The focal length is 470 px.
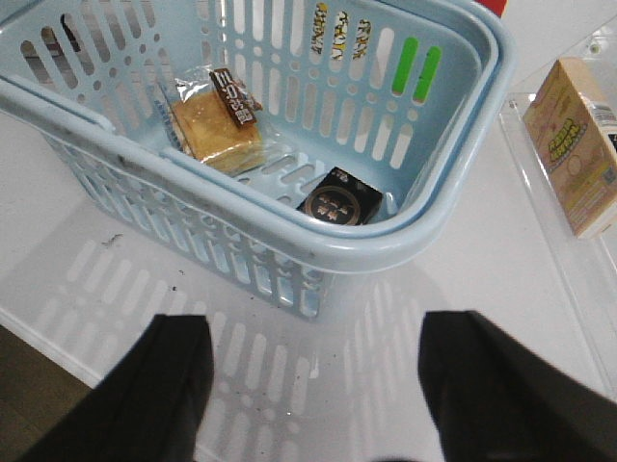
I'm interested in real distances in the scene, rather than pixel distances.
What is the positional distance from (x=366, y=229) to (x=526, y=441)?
0.15 metres

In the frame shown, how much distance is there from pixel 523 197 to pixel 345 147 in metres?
0.18

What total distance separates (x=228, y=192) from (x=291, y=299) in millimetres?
154

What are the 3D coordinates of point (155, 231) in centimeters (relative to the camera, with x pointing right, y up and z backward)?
(-12.1, -0.9, -38.3)

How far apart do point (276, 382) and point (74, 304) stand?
0.572 feet

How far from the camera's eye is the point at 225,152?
412 mm

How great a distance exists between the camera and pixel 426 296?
0.41 m

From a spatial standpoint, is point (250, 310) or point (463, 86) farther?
point (250, 310)

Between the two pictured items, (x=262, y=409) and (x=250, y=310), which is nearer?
(x=262, y=409)

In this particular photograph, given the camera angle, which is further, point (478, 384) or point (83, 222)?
point (83, 222)

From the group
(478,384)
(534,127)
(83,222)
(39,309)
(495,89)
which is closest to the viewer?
(478,384)

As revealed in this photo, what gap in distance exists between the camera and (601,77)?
44.9cm

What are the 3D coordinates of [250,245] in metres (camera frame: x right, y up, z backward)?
(-0.035, -0.016, -0.298)

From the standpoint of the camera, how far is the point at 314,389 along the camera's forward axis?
14.19 inches

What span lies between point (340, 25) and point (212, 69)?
0.16 metres

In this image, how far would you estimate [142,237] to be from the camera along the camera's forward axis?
421mm

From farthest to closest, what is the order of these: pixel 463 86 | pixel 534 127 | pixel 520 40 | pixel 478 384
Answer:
pixel 520 40
pixel 534 127
pixel 463 86
pixel 478 384

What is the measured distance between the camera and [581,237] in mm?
436

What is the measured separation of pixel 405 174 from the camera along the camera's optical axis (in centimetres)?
43.7

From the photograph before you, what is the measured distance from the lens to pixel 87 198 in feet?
1.45

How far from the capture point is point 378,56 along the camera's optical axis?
37.9cm

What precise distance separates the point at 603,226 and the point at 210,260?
0.34 meters

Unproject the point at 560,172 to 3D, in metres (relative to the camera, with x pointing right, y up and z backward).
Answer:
(0.242, 0.045, -0.454)
